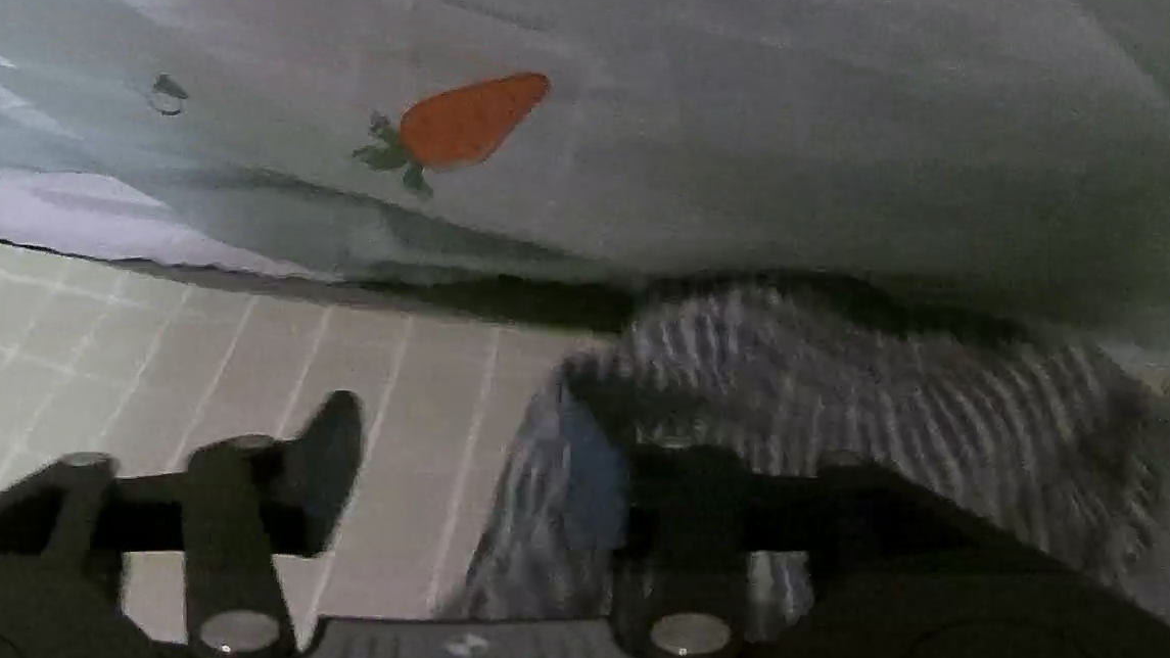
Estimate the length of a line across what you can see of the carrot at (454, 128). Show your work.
True span ≈ 2.8 cm
Edge pixels: (442, 92), (468, 165)
Apparent span = √((468 − 442)² + (165 − 92)²) = 77 px
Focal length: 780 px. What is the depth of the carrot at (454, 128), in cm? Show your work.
Depth = focal length × true span / apparent span = 780 × 2.8 / 77 = 28.4 cm
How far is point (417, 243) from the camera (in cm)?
31.5
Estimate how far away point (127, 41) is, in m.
0.27
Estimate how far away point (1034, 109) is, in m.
0.22
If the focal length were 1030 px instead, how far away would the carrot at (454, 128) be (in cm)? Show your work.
Depth = focal length × true span / apparent span = 1030 × 2.8 / 77 = 37.5 cm
